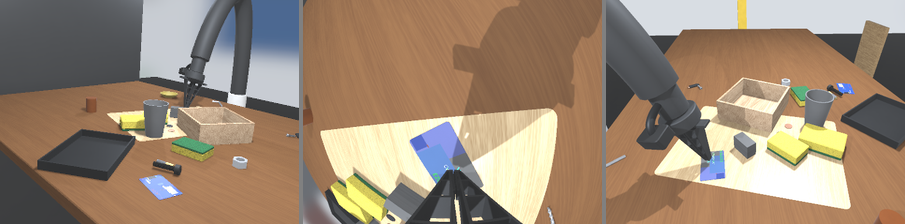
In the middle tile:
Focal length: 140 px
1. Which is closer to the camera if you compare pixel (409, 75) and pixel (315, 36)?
pixel (409, 75)
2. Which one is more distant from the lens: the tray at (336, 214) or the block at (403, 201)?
the tray
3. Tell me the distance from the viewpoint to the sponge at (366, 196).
about 16.9 cm
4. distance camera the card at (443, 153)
about 14.4 cm
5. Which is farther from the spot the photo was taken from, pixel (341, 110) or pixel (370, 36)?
pixel (341, 110)
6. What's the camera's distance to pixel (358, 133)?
about 17.4 cm
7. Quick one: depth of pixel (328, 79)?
about 17.3 cm
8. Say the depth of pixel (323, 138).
about 21.4 cm
